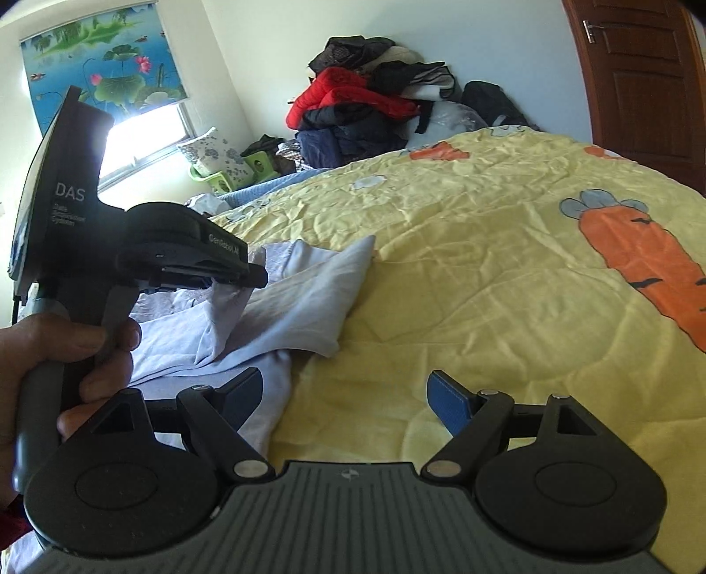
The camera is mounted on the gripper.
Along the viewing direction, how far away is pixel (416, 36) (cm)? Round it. 149 cm
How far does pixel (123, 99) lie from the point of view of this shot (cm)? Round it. 167 cm
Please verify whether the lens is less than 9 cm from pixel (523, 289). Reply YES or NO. NO
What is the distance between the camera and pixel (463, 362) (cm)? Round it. 17 cm
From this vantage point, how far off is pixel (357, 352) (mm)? 210 mm
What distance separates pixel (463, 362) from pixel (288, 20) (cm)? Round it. 265 cm
